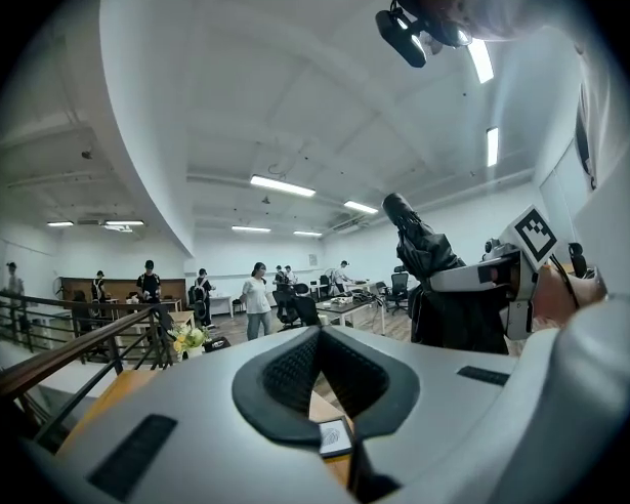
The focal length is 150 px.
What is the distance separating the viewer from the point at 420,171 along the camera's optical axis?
12.405ft

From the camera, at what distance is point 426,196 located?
4.136 metres

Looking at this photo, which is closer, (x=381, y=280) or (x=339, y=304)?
(x=339, y=304)

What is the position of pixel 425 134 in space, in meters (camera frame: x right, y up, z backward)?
(2.438, 2.593, -2.475)

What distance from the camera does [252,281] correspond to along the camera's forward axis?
2.450 m

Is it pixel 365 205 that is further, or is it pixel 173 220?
pixel 365 205

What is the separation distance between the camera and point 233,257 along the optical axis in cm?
558.9

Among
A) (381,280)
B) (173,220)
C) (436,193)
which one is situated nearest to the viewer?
(173,220)

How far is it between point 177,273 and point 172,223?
358.0cm

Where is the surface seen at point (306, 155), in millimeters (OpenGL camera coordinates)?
(-175, 2092, -3007)

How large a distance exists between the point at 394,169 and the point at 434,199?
1.648 metres

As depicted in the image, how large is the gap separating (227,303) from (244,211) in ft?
11.517

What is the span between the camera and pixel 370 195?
4980 mm

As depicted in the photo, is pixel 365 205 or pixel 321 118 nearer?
pixel 321 118

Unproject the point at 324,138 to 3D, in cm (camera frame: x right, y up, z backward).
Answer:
(18.3, 223.8, -264.5)

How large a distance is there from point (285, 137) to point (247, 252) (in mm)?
4634

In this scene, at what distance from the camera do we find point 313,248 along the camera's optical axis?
7456mm

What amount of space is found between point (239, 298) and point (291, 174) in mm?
4651

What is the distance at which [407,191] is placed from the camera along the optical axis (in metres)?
4.637

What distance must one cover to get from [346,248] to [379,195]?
2567mm

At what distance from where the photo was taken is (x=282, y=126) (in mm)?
2229

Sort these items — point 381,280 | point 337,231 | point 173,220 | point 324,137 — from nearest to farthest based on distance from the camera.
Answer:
point 173,220 < point 324,137 < point 381,280 < point 337,231

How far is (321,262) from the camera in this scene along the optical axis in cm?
751.0
